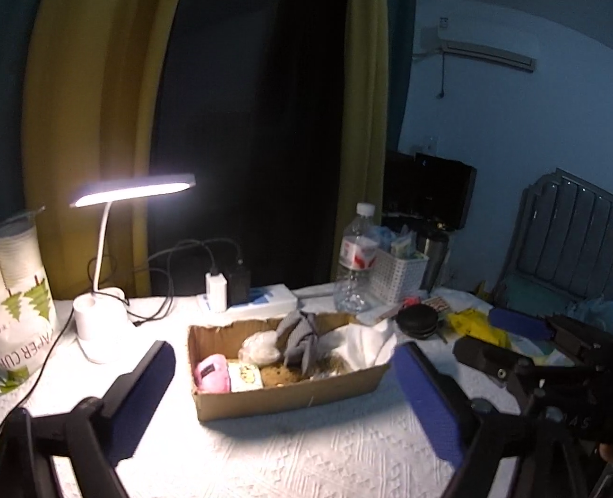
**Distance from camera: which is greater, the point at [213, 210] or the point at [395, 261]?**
the point at [213, 210]

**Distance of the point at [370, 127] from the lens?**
42.2 inches

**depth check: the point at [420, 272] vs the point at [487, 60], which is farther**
the point at [487, 60]

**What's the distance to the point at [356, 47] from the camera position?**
36.7 inches

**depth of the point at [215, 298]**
18.9 inches

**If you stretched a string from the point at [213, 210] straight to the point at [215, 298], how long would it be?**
18.8 inches

